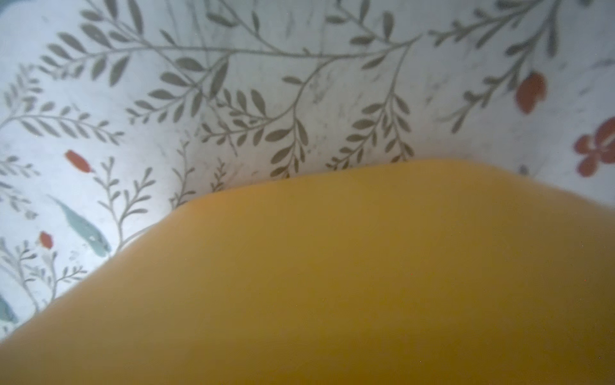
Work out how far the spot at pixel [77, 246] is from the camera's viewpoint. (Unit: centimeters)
I'd say 10.4 cm.
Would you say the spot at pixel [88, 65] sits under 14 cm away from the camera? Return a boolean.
true
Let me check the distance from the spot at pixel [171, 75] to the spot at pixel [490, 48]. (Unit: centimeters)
Estimated: 9.6 cm.
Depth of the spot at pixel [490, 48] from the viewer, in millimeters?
Maybe 60 mm.
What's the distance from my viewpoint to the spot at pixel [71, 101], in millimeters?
It's roughly 76 mm from the lens.
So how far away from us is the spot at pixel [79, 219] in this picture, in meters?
Depth: 0.097 m.
